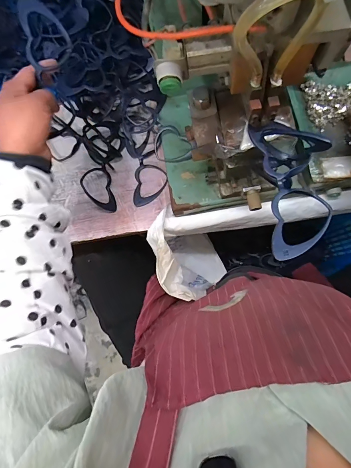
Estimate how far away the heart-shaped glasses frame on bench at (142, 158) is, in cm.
50.2
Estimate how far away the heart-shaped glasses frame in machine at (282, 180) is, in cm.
29.7
